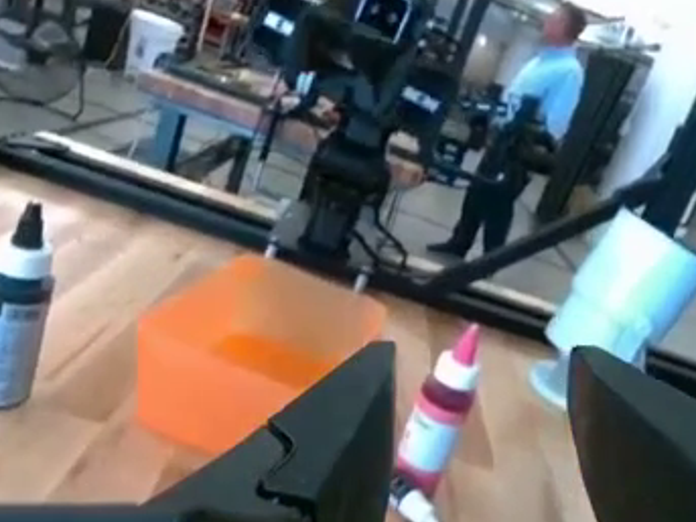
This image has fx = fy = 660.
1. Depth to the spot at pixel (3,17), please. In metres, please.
4.665
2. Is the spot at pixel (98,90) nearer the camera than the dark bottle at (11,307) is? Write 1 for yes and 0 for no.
0
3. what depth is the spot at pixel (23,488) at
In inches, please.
13.8
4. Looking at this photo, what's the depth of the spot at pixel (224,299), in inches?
20.4
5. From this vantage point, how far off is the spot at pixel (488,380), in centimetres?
62.6
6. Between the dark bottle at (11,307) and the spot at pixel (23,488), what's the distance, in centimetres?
9.5
